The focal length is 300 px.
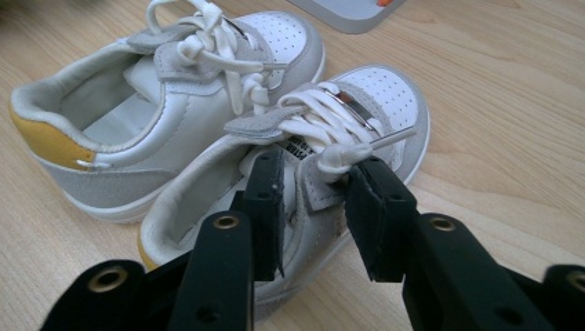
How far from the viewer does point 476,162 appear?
0.583ft

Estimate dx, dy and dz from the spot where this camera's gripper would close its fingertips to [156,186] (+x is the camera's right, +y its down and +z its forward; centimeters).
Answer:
(-6.5, 0.2, 1.1)

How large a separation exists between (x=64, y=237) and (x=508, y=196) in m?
0.24

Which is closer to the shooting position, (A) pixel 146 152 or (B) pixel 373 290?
(A) pixel 146 152

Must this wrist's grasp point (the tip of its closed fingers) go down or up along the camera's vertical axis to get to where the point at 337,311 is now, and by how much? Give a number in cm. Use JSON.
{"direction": "down", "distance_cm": 6.2}

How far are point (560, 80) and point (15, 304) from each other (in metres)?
0.35

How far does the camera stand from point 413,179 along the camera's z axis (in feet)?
0.56

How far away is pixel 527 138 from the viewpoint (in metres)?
0.19

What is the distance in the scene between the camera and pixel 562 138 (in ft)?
0.61

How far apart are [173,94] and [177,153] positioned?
2.7 centimetres

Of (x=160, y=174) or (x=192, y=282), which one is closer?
(x=192, y=282)

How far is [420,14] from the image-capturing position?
0.775 ft

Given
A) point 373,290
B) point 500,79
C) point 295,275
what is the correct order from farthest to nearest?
point 500,79, point 373,290, point 295,275

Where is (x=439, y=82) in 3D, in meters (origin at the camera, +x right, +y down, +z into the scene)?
(0.101, -0.057, 0.205)

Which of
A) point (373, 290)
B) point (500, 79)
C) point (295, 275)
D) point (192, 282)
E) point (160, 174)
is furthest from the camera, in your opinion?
point (500, 79)

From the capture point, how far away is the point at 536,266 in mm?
152

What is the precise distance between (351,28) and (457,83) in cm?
8.5

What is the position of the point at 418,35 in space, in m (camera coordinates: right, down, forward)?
(0.096, -0.099, 0.226)

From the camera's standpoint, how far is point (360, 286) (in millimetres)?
146

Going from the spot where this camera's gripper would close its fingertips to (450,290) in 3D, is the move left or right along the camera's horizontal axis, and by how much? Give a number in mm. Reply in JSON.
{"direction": "right", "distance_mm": 19}

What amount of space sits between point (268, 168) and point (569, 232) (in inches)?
6.88

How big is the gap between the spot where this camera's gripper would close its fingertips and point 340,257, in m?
0.06

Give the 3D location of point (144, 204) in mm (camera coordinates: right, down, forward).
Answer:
(-64, 17, 129)

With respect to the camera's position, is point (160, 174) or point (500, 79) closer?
point (160, 174)

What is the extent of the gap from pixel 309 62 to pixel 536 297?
146 mm

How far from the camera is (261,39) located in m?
0.16

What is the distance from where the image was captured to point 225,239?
0.06 m
